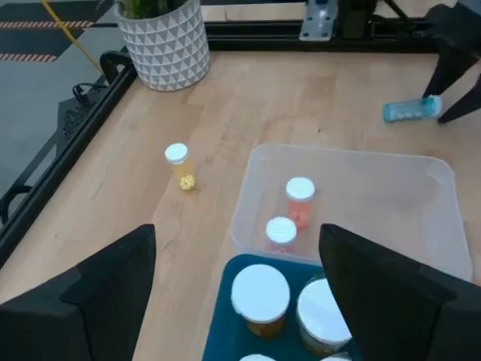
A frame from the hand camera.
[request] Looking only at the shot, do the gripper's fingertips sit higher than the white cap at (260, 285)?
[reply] Yes
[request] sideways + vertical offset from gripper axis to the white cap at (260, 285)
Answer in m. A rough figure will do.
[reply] 0.03 m to the right; 0.11 m down
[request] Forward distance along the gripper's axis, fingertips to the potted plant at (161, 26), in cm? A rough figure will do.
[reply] 41 cm
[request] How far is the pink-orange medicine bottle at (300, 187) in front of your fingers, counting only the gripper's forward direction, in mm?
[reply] 192 mm
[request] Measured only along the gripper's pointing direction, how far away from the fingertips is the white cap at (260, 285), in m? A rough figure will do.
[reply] 0.11 m
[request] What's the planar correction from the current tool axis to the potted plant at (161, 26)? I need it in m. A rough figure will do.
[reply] 0.08 m to the left; 0.11 m up
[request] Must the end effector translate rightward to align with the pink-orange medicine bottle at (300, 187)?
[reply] Yes
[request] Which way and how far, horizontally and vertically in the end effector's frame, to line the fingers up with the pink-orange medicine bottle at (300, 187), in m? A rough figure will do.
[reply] 0.07 m to the right; 0.05 m down
